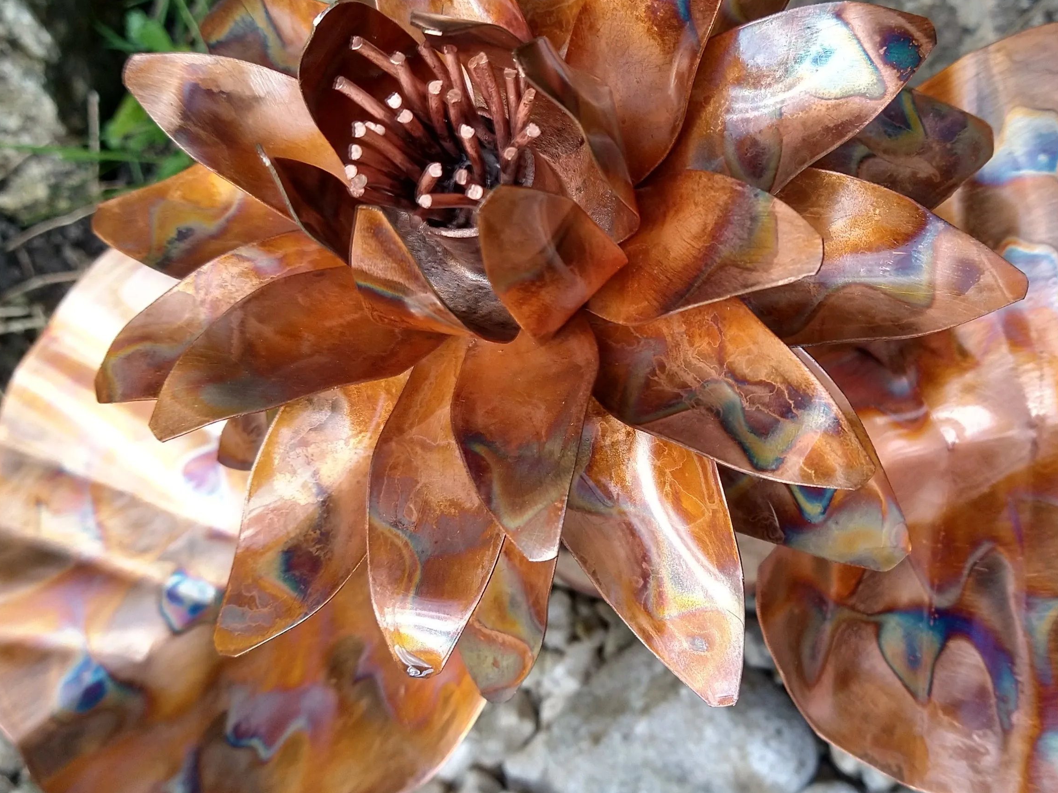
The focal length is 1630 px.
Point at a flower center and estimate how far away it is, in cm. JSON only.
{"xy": [438, 134], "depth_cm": 32.3}
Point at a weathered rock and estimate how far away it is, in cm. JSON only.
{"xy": [666, 752], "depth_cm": 44.9}
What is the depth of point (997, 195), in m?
0.37
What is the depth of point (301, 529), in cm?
32.1
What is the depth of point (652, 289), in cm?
30.4
